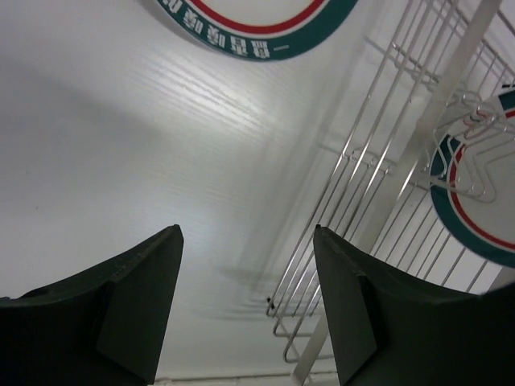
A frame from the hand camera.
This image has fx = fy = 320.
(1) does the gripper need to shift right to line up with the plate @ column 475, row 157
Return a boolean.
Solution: true
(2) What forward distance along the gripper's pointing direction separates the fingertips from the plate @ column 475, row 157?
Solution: 18.5 centimetres or so.
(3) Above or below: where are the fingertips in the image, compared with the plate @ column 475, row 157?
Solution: In the image, the fingertips are below the plate @ column 475, row 157.
